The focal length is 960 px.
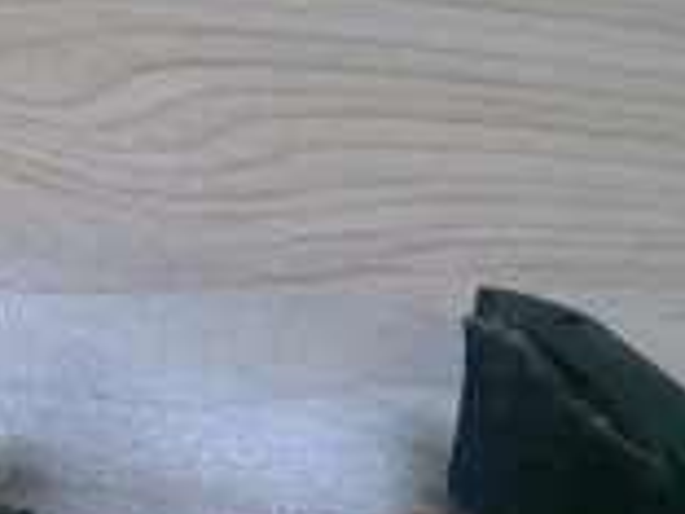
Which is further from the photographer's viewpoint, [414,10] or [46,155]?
[414,10]

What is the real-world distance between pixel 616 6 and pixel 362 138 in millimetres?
49

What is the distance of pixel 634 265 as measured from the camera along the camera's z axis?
0.131 metres

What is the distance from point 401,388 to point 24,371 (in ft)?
0.148

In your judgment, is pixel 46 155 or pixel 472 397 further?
pixel 46 155

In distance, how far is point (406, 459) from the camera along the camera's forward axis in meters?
0.111

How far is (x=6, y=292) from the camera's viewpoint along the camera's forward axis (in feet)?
0.378

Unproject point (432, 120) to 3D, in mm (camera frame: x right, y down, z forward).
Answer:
(12, -19, 141)

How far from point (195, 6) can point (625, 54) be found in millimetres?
64

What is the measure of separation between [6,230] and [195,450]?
40 mm

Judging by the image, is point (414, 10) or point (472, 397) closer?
point (472, 397)

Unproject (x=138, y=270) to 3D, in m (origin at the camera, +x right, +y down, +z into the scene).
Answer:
(-0.026, 0.002, 0.120)

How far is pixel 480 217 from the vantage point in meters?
0.133

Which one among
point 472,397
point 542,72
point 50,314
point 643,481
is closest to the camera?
point 643,481

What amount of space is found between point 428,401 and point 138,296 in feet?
0.123

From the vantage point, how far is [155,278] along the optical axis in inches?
4.71

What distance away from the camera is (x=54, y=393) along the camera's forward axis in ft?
0.356

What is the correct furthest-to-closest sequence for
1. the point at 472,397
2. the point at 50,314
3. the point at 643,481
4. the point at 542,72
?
the point at 542,72 > the point at 50,314 > the point at 472,397 > the point at 643,481

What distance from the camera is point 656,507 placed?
0.231 ft

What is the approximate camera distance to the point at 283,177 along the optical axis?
0.431 feet

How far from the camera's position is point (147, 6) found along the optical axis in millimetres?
147

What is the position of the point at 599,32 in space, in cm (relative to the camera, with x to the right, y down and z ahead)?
(3.7, -3.3, 15.5)

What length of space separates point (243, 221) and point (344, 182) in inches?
0.60
